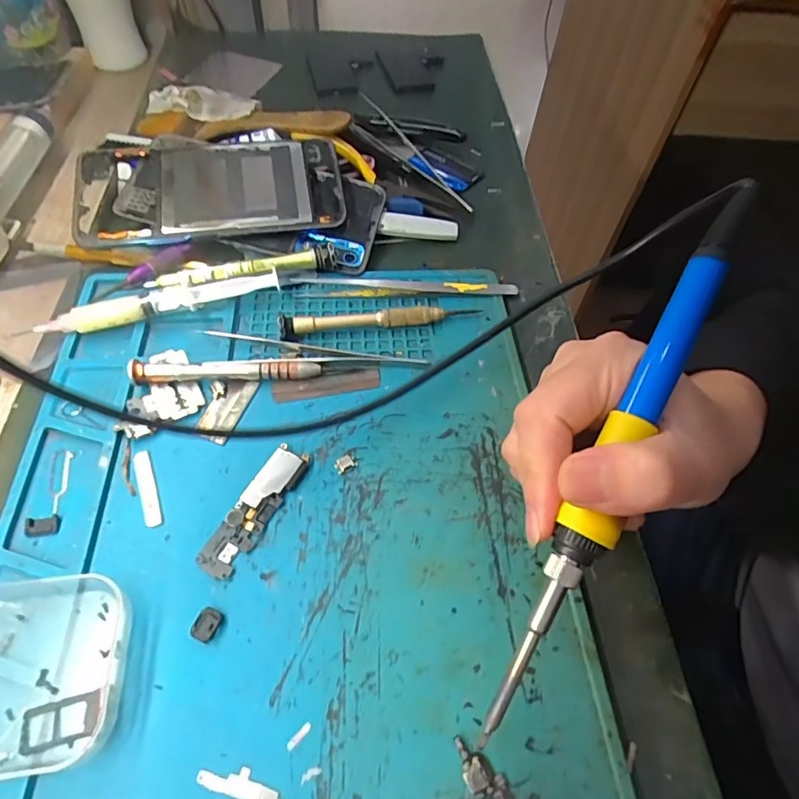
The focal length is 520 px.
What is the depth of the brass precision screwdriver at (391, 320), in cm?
29.4
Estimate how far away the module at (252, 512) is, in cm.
23.5
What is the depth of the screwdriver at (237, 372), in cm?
27.0
